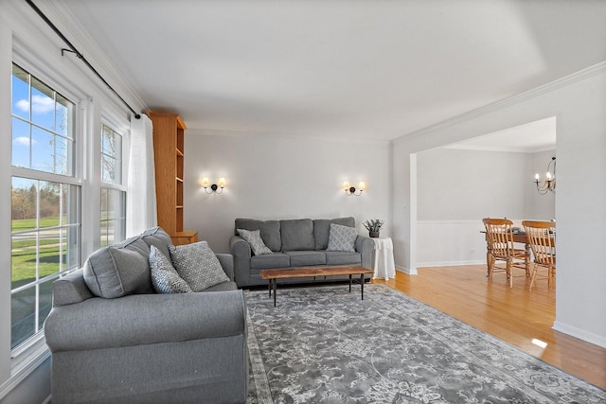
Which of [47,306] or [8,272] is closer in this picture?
[8,272]

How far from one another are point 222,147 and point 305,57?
318cm

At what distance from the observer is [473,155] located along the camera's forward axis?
6.85 meters

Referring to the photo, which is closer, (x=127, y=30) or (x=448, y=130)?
(x=127, y=30)

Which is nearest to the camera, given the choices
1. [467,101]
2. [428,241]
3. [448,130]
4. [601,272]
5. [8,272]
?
[8,272]

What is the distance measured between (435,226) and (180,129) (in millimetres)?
5009

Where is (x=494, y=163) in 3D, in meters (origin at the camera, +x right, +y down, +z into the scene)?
(4.05, -0.82, 6.98)

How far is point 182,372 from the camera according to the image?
179cm

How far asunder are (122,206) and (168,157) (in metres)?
0.89

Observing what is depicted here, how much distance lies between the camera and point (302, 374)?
2.32 m

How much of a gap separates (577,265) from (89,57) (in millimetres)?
4603

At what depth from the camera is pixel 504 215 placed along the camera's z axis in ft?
23.1

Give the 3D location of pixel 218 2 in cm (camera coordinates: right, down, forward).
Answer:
(-52, -122, 201)

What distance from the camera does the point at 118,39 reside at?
2.51m

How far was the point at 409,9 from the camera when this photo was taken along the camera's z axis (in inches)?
82.0

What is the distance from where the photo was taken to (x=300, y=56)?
2.78 m

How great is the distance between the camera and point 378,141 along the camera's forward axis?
6.39m

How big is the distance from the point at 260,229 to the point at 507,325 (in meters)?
3.53

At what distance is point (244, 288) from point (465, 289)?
3.18m

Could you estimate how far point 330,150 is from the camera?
20.2 ft

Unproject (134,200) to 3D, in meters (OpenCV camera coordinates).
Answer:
(-1.85, -0.02, 3.65)

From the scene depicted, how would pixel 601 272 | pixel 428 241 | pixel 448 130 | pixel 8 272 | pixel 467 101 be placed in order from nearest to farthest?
1. pixel 8 272
2. pixel 601 272
3. pixel 467 101
4. pixel 448 130
5. pixel 428 241

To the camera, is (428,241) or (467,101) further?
(428,241)
